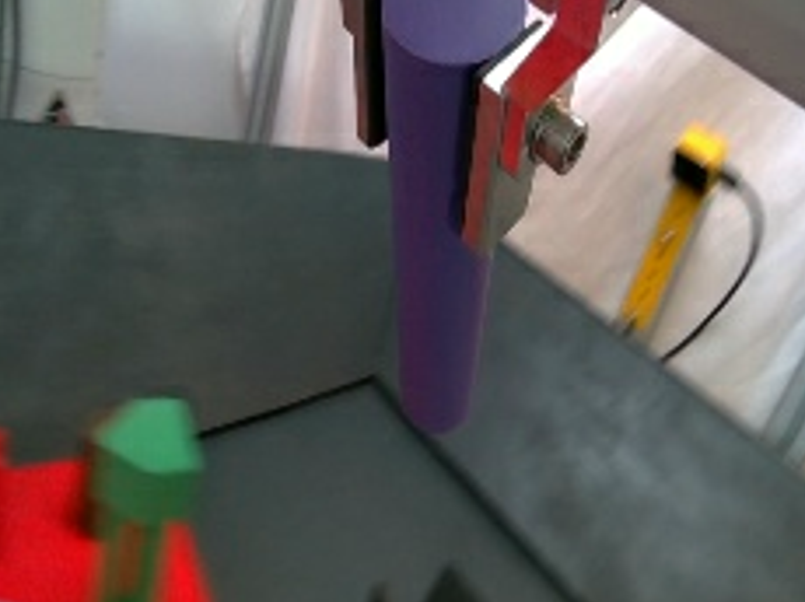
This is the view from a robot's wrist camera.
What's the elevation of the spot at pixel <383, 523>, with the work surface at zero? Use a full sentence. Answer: Relative to the work surface, the height of the spot at pixel <383, 523> is 0 mm.
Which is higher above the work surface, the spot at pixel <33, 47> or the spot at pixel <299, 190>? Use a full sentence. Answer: Of the spot at pixel <33, 47> and the spot at pixel <299, 190>, the spot at pixel <33, 47> is higher.
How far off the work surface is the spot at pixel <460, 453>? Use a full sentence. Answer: Relative to the work surface, the height of the spot at pixel <460, 453> is 16 mm.
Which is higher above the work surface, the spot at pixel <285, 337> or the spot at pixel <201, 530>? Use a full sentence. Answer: Of the spot at pixel <285, 337> and the spot at pixel <201, 530>, the spot at pixel <285, 337> is higher.
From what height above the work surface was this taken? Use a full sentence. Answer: The camera is 334 mm above the work surface.
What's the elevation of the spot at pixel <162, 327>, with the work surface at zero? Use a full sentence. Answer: Measured up from the work surface, the spot at pixel <162, 327> is at 62 mm.
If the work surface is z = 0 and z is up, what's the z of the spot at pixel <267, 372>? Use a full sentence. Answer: The spot at pixel <267, 372> is 27 mm above the work surface.
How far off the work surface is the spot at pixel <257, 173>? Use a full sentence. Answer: Relative to the work surface, the height of the spot at pixel <257, 173> is 143 mm.
